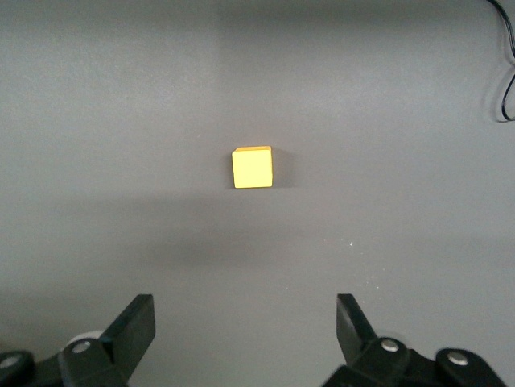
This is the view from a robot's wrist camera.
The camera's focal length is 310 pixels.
Find the true width of the block near 253,169. Give it in inches. A rough figure will do. Return JSON.
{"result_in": 2}
From the camera, how far is the block near 253,169 in inches? A rough figure will do. Return JSON.
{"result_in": 16}
